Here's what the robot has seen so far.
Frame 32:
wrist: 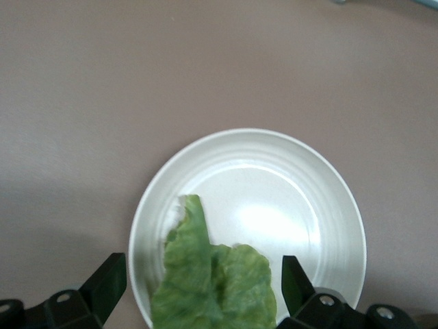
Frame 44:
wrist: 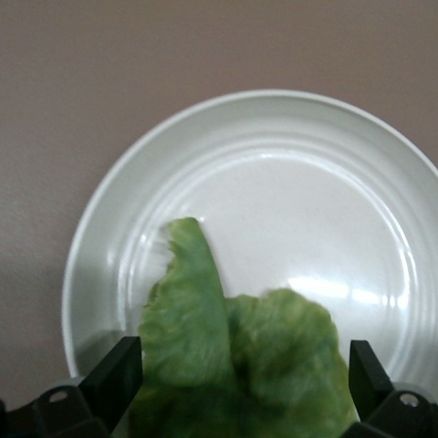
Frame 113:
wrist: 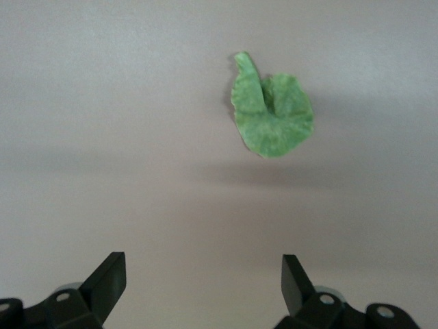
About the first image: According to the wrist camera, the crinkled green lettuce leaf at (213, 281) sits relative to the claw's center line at 1.5 inches down.
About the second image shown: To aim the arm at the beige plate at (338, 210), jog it 1.9 inches right and 2.6 inches up.
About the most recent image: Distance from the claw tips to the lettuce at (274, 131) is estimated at 9.7 inches.
